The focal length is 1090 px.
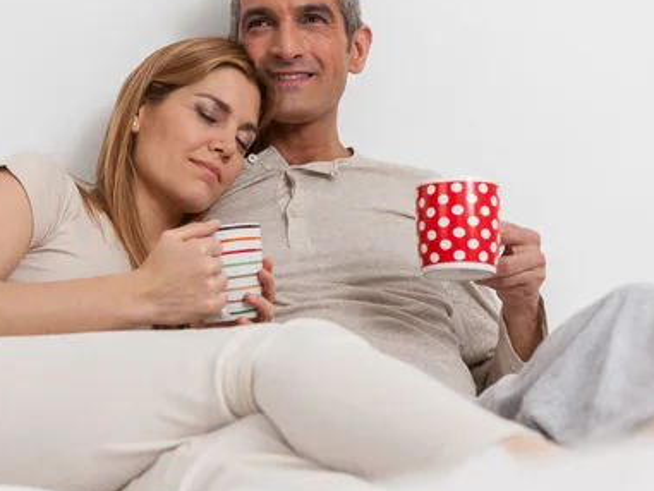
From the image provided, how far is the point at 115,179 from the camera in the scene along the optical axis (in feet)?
5.39

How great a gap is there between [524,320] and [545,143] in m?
0.53

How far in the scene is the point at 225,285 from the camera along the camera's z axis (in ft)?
4.43

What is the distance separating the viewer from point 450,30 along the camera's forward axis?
6.87 feet

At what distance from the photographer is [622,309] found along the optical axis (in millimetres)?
1075

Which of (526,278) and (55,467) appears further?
(526,278)

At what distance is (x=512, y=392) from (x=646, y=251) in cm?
99

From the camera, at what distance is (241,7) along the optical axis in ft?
6.26

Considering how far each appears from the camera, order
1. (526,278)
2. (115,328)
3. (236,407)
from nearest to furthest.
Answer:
1. (236,407)
2. (115,328)
3. (526,278)

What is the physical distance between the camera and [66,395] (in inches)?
39.1

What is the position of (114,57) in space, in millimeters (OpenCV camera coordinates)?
(-390, -344, 1990)

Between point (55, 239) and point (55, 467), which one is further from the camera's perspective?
point (55, 239)

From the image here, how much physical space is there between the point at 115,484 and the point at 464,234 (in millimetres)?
516

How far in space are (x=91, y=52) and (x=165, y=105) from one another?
374 millimetres

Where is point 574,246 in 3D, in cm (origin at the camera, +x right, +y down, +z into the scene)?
(46, 0, 203)

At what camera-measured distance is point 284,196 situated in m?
1.78

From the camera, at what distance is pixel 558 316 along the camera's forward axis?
200 cm

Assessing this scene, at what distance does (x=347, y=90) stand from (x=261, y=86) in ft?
1.02

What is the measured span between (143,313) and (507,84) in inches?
39.7

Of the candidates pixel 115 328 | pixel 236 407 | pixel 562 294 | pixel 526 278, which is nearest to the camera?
pixel 236 407

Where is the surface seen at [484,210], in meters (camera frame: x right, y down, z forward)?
(0.19, -0.04, 1.31)

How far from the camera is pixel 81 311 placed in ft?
4.30
